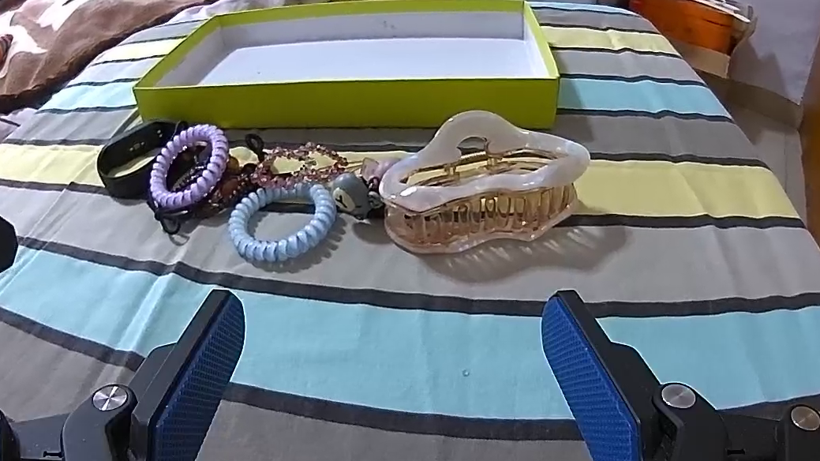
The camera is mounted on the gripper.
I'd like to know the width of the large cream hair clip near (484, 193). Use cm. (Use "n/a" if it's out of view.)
5.8

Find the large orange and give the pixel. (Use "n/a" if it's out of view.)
n/a

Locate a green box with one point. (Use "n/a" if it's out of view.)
(350, 100)

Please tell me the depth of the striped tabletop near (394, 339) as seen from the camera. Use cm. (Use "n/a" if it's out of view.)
17.5

